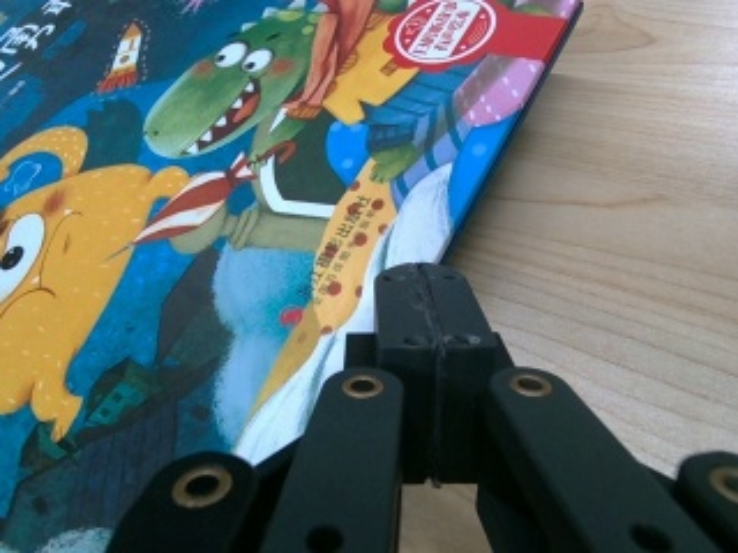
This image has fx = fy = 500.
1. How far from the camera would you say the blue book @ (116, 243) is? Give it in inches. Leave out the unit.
4.9
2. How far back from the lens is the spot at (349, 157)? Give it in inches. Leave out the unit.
4.6
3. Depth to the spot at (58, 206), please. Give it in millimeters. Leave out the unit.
150
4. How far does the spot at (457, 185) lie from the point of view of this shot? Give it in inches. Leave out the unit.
4.0
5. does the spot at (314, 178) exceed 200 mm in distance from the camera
no
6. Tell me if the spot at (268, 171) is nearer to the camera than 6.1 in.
yes
